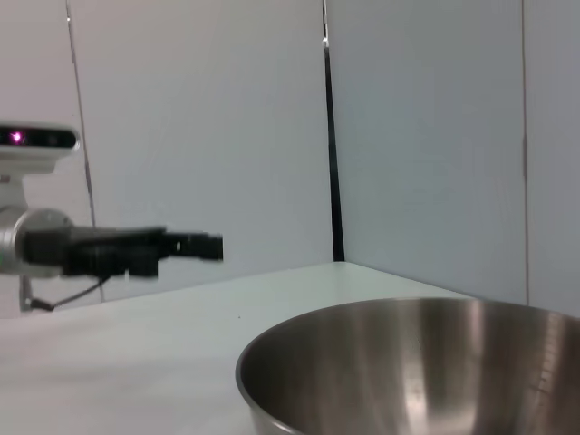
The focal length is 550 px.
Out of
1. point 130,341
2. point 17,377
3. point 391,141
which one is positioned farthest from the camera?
point 391,141

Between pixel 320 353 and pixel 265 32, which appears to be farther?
pixel 265 32

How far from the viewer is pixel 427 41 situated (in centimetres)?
73.9

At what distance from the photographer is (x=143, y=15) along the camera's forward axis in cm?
80.3

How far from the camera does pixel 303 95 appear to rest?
0.947 m

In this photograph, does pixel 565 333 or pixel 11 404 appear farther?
pixel 11 404

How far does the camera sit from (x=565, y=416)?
1.065 ft

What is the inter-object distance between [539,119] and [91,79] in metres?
0.588

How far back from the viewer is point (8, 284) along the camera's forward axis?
76.7 cm

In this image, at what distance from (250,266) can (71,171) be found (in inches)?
12.76

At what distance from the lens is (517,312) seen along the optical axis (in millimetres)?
363

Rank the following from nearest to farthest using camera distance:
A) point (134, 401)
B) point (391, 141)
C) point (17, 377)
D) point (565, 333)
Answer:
point (565, 333) → point (134, 401) → point (17, 377) → point (391, 141)

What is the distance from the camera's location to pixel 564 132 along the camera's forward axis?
579 mm

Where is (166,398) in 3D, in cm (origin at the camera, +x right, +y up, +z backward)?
(-11.4, -15.8, -48.7)

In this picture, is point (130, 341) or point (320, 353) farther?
point (130, 341)

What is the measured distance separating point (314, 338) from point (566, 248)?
1.197 feet

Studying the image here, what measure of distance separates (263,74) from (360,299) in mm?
404

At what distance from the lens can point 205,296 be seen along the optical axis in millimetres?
829

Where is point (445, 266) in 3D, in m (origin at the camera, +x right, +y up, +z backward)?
(0.211, -0.068, -0.778)

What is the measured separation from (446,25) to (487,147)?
166 mm

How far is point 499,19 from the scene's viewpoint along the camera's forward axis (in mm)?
628

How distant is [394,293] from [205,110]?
0.406 metres

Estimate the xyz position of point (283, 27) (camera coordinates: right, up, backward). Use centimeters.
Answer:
(-2.1, 31.6, -91.2)
